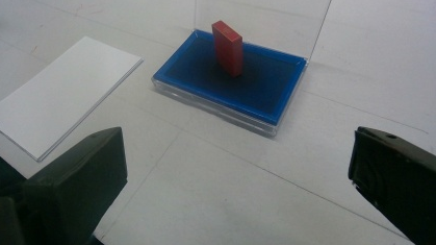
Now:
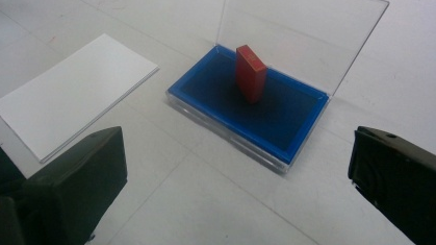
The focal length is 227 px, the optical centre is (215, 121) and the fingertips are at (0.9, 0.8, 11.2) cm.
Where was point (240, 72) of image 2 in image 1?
[219, 48]
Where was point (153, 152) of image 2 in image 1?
[146, 136]
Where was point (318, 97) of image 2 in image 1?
[296, 62]
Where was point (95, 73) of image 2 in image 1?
[81, 73]
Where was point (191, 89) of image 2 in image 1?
[176, 72]
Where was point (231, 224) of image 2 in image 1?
[229, 188]
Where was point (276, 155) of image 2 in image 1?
[263, 119]
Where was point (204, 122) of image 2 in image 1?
[192, 102]
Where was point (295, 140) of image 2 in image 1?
[278, 103]
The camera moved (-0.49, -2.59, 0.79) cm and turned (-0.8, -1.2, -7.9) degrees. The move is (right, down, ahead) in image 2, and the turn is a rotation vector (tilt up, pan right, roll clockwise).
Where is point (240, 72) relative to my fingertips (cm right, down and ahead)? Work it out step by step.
In image 1: (219, 48)
Lens distortion: small
With the camera's turn undone = (219, 48) rotated by (0.8, 1.2, 7.9) degrees = (234, 46)
Disparity in y = 46 - 72 = -26 px
Pixels from centre = 46 - 121 = -75 px
Depth = (focal length * move down - pixels from centre * move ahead) / disparity = (227 * (-2.59) - (-75) * 0.79) / (-26) = (-587.93 - (-59.25)) / (-26) = -528.68 / (-26) = 20.3 cm
Right of the camera = (x - centre x) * depth / focal length = (240 - 215) * 20.3 / 227 = 2.2 cm
Down from the camera = (y - centre y) * depth / focal length = (72 - 121) * 20.3 / 227 = -4.4 cm
Offset = (right, down, depth) - fingertips = (2.2, -4.4, 20.3) - (0.9, 0.8, 11.2) = (1.3, -5.2, 9.1) cm
If I closed now, would that point be between the fingertips? no
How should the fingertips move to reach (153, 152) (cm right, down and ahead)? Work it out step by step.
In image 1: (146, 136)
Lens distortion: small
With the camera's turn undone = (146, 136) rotated by (0.8, 1.2, 7.9) degrees = (150, 124)
Disparity in y = 124 - 152 = -28 px
Pixels from centre = 124 - 121 = 3 px
Depth = (focal length * move down - pixels from centre * move ahead) / disparity = (227 * (-2.59) - 3 * 0.79) / (-28) = (-587.93 - 2.37) / (-28) = -590.3 / (-28) = 21.1 cm
Right of the camera = (x - centre x) * depth / focal length = (153 - 215) * 21.1 / 227 = -5.8 cm
Down from the camera = (y - centre y) * depth / focal length = (152 - 121) * 21.1 / 227 = 2.9 cm
Offset = (right, down, depth) - fingertips = (-5.8, 2.9, 21.1) - (0.9, 0.8, 11.2) = (-6.7, 2.1, 9.9) cm
If I closed now, would that point be between the fingertips? no
